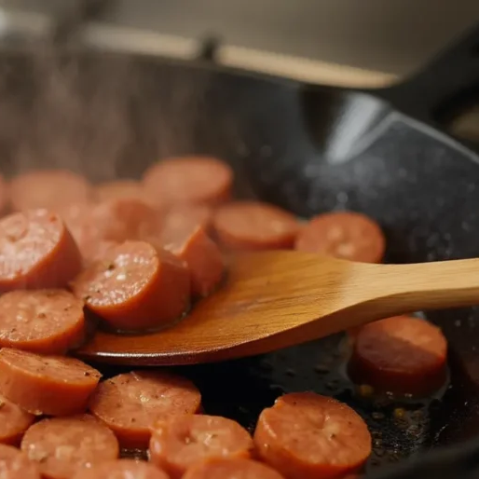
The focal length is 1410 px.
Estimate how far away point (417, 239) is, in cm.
45.9
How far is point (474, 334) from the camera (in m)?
0.421
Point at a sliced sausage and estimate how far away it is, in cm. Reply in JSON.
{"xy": [312, 439], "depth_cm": 37.3}
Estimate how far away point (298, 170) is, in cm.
49.2
